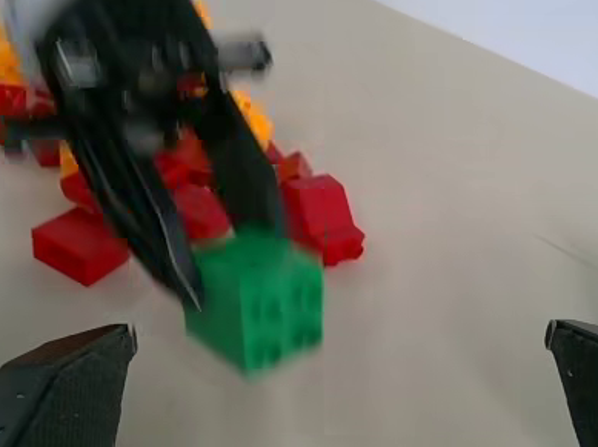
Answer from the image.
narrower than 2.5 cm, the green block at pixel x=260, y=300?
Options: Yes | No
No
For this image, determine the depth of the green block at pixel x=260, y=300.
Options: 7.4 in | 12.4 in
7.4 in
